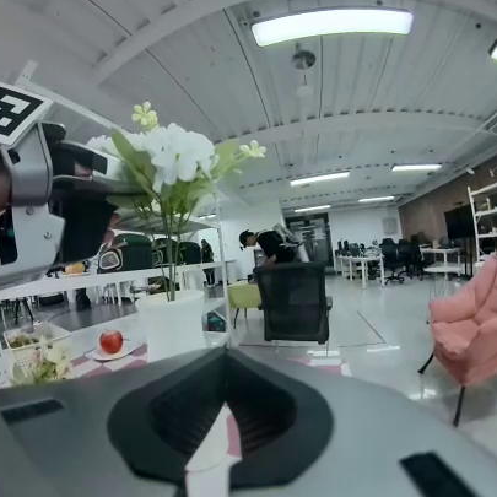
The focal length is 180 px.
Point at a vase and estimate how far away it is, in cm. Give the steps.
Pixel: (172, 325)
Opposite edges: (143, 330), (201, 317)
Size in pixels = √((201 - 143)² + (330 - 317)²) = 59 px
Real size ≈ 6.3 cm
Depth = focal length · real size / size in pixels = 180 · 6.3 / 59 = 19.2 cm
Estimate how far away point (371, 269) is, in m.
4.815
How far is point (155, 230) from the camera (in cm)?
184.3
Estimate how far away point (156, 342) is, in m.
0.177
